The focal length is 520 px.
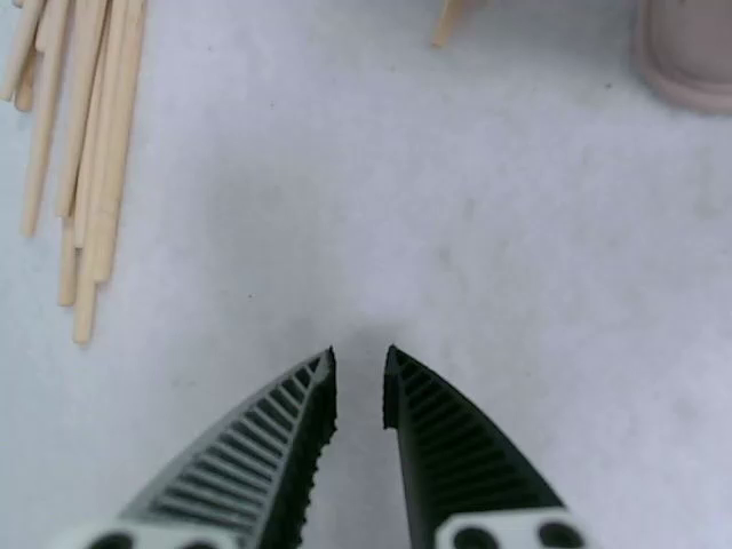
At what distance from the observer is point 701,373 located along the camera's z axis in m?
0.113

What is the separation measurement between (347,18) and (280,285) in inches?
3.14

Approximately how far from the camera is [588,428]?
122 mm

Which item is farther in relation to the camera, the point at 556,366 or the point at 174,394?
the point at 174,394

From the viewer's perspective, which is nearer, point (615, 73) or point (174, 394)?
point (615, 73)

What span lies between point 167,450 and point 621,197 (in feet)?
0.520

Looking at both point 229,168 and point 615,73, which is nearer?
point 615,73

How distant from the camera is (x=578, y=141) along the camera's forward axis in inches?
4.86

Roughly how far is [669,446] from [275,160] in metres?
0.129

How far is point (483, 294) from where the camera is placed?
0.131 meters

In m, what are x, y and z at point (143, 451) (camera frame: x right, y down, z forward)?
(-0.078, 0.060, 0.180)

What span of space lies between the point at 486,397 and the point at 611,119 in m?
0.073

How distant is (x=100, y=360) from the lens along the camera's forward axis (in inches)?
7.46

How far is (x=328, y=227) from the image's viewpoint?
15.0cm

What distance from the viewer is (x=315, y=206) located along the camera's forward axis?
15.2 centimetres

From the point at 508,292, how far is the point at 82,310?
15.4 centimetres

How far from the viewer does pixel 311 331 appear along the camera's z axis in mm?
153

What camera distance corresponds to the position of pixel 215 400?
168mm

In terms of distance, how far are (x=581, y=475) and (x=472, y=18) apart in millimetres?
115

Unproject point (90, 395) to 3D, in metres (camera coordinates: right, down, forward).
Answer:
(-0.102, 0.043, 0.191)

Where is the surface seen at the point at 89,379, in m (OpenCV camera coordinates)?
(-0.103, 0.038, 0.192)
